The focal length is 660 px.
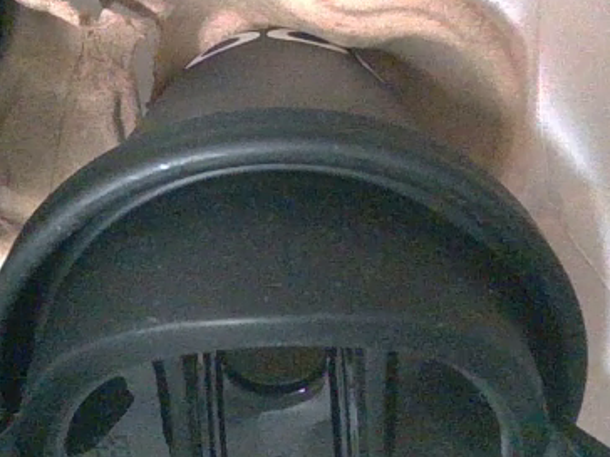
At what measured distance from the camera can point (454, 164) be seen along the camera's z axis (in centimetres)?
8.8

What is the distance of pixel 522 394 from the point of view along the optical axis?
0.267 feet

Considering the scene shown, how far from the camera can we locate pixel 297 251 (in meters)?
0.078

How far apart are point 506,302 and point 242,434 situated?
42 millimetres

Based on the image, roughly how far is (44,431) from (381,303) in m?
0.045

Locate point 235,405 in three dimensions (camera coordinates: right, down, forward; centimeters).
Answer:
(-1.0, 2.6, 9.5)

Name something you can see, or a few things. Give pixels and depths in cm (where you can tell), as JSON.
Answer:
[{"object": "takeout coffee cup", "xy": [285, 317], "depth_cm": 7.1}, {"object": "brown pulp tray pocket", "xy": [93, 91]}]

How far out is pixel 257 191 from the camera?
0.281 feet

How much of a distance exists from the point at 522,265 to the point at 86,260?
0.199ft

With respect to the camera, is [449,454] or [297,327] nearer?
[297,327]

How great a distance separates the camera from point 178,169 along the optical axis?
0.281 ft

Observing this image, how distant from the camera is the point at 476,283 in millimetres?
85

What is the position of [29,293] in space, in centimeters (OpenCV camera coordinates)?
(-4.0, 0.9, 9.2)

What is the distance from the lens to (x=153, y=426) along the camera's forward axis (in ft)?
0.284

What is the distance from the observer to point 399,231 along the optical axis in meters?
0.085

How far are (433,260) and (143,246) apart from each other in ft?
0.120
